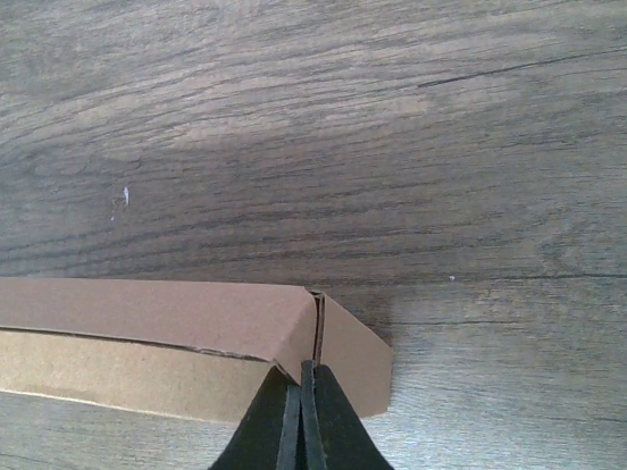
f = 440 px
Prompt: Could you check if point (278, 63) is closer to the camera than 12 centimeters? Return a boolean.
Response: False

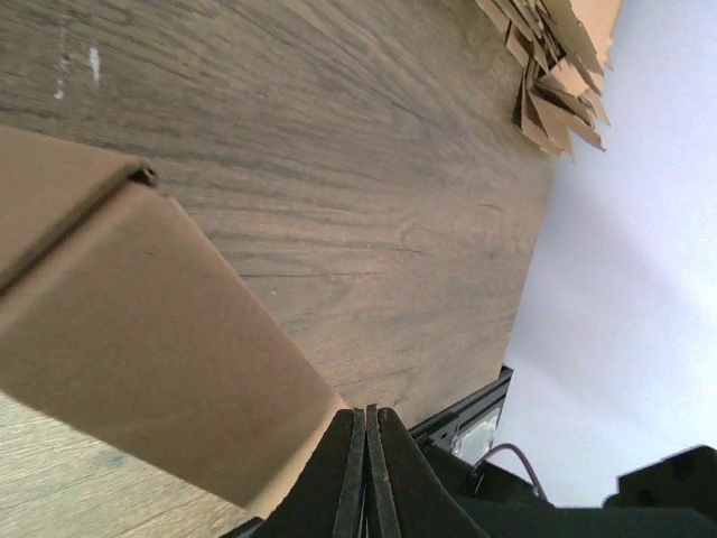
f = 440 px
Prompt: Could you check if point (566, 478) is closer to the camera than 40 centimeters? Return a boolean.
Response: False

